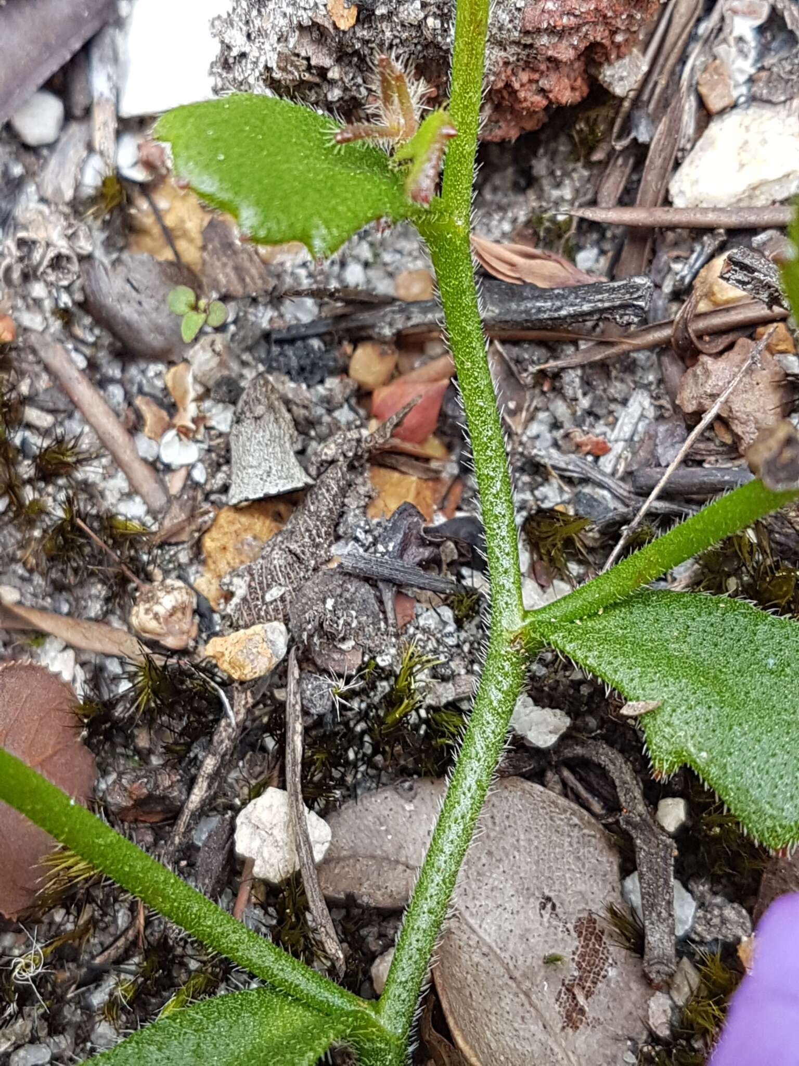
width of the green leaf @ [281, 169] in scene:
1.0cm.
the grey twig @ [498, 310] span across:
0.4cm.
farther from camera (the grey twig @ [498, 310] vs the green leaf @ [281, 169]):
The grey twig.
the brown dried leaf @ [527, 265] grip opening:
0.4cm.
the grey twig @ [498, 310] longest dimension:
3.5cm.
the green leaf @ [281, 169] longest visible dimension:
2.0cm.
